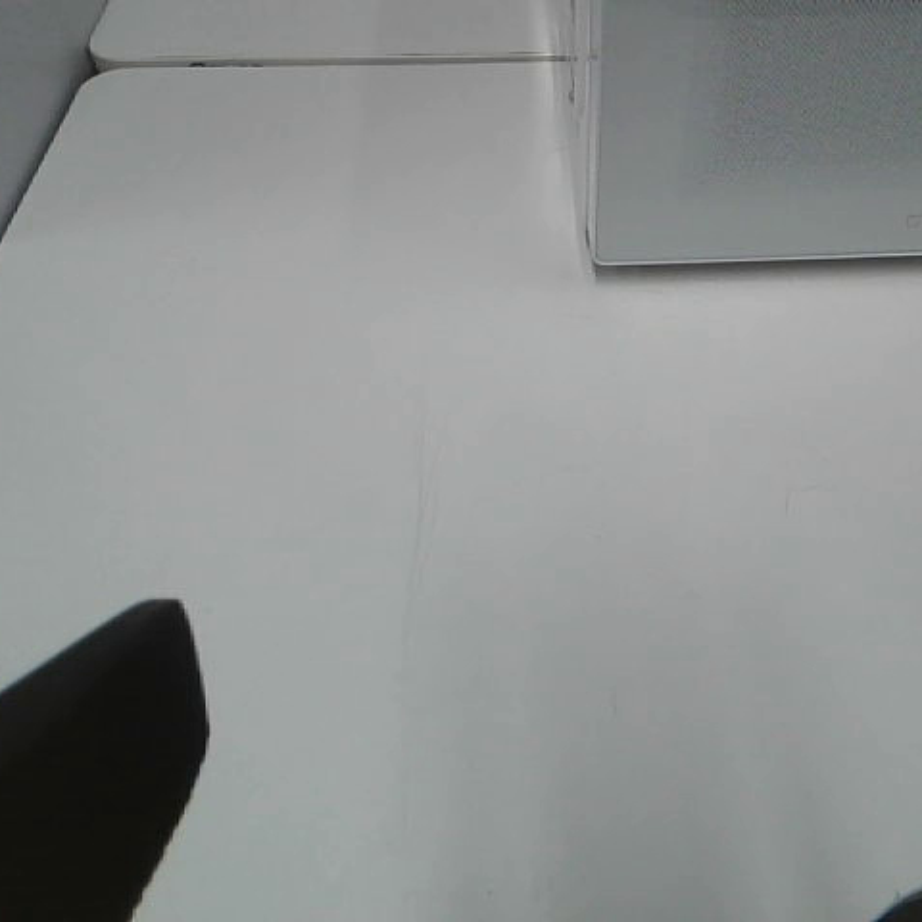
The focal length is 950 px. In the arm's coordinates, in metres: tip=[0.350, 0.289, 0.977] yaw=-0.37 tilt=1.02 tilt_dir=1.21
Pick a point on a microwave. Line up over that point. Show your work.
Microwave: pixel (892, 127)
Going straight down, the gripper lands: below the picture
Offset right in the picture ≈ 0.157 m
Offset up in the picture ≈ 0.360 m
Picture right, in the arm's axes = (cos(yaw), sin(yaw)) = (cos(-0.37), sin(-0.37)) = (0.932, -0.362)
Picture up, in the arm's axes = (-sin(yaw), cos(yaw)) = (0.362, 0.932)
Move = offset right × picture right + offset up × picture up = 0.157 × (0.932, -0.362) + 0.360 × (0.362, 0.932) = (0.277, 0.279) m
Goal = tip + move = (0.350, 0.289) + (0.277, 0.279) = (0.627, 0.568) m
Distance to move = √(0.277² + 0.279²) = 0.393 m
Lined up already (within 0.02 m)? 0.393 ≥ 0.02, so no
